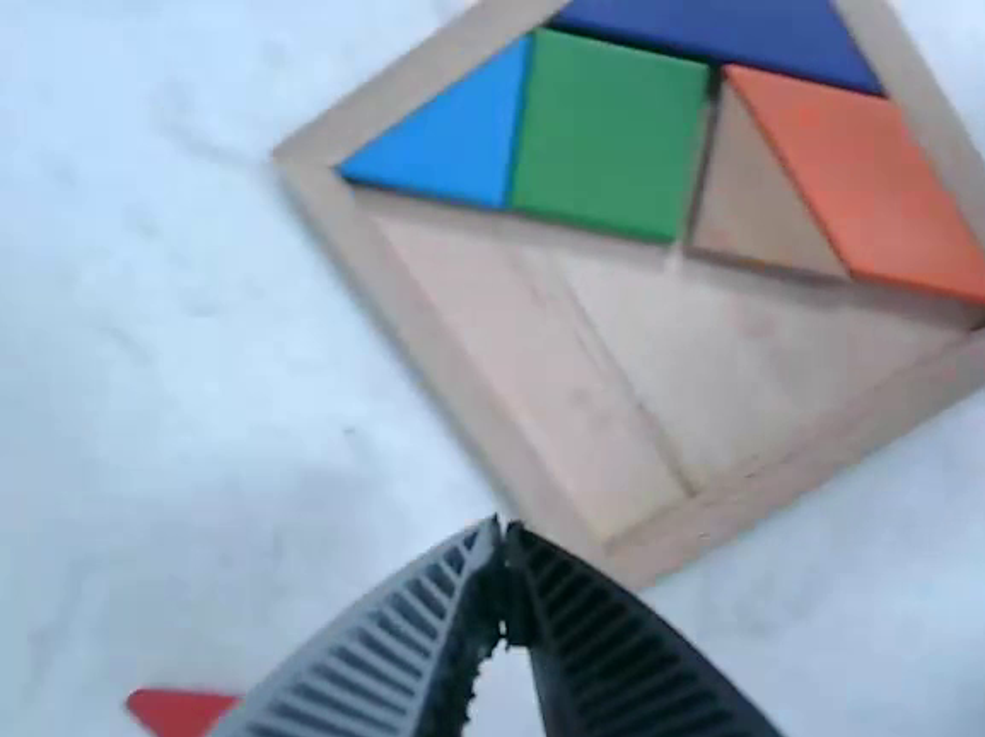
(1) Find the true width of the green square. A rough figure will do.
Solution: 36 mm.
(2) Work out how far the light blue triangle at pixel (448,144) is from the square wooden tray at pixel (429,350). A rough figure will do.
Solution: 42 mm.
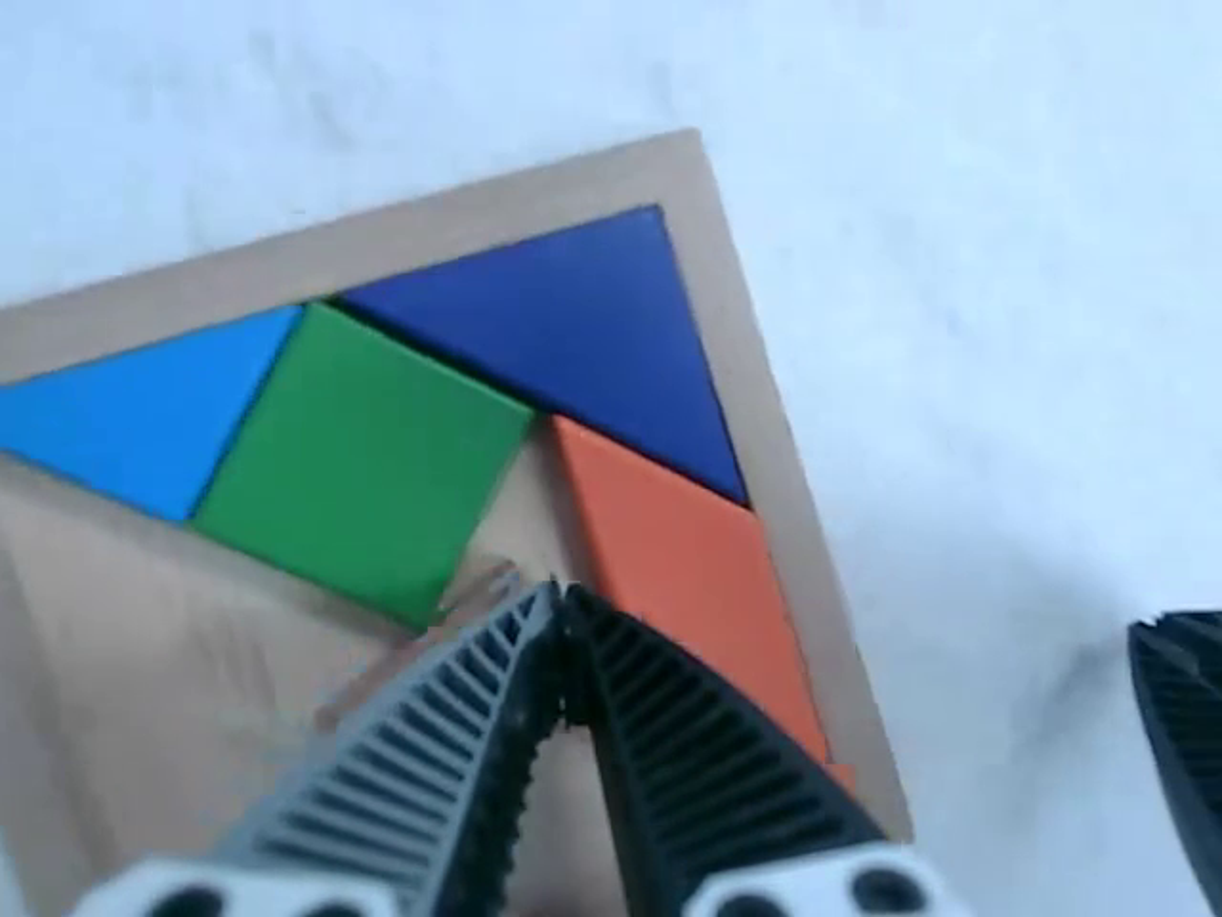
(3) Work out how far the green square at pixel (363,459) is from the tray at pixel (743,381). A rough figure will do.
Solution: 59 mm.
